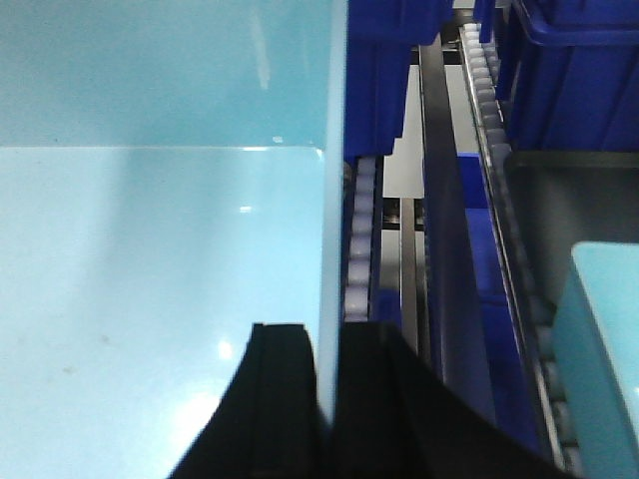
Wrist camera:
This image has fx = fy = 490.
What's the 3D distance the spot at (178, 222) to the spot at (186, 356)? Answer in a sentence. I get 58mm.
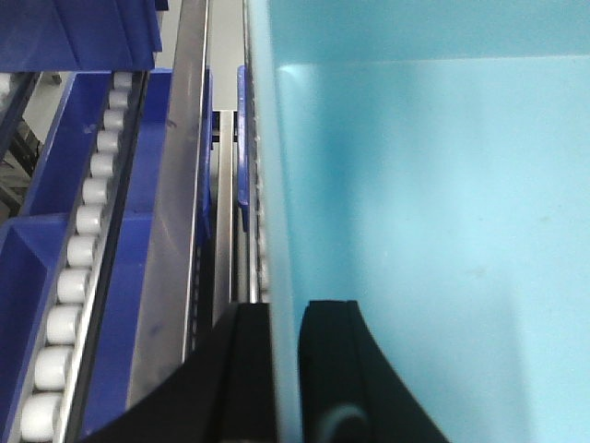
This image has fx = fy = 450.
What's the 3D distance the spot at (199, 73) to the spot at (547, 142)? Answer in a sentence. I get 391mm.
